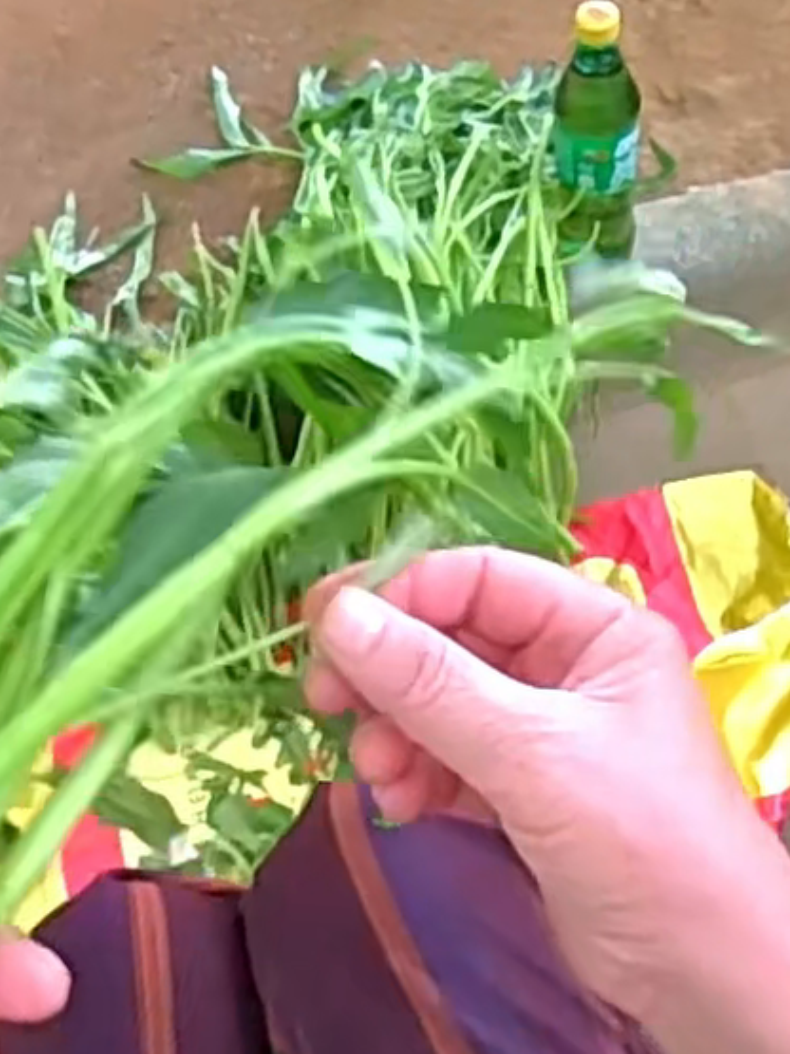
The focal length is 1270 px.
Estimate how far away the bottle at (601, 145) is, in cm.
95.6
